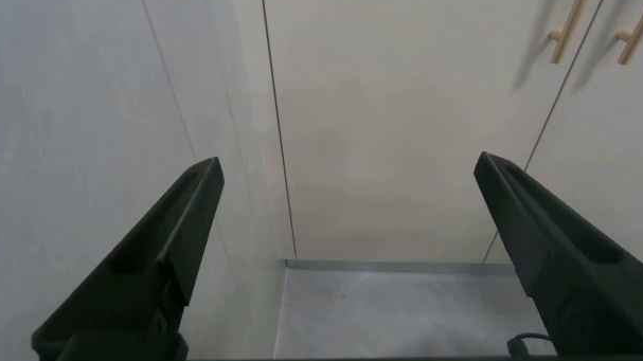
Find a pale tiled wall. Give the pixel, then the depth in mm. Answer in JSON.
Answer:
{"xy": [83, 114], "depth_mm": 165}

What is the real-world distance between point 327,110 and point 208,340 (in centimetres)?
32.4

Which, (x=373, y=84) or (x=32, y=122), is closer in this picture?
(x=32, y=122)

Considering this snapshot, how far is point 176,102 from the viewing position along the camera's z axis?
9.90 inches

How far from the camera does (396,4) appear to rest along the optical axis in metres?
0.40

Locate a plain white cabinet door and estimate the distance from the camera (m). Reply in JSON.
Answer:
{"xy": [411, 125], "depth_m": 0.509}

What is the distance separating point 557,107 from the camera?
0.49 meters

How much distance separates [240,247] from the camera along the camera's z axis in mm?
437

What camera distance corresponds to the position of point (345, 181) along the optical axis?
1.899 feet

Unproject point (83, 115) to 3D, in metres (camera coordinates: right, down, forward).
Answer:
(-0.115, -0.031, 0.165)

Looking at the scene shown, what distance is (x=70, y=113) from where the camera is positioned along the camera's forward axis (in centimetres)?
15.8

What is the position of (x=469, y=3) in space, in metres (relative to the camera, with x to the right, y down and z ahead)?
(0.175, -0.209, 0.400)

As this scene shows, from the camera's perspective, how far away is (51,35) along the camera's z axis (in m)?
0.15

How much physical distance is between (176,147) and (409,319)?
2.198ft

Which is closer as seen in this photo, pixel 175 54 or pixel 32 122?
pixel 32 122

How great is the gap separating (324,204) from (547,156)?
0.37m

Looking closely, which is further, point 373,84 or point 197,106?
point 373,84

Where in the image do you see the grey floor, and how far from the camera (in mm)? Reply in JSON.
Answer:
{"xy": [390, 316], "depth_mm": 759}

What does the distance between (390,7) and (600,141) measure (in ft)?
1.30

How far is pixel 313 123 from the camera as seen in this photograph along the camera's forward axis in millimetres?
505
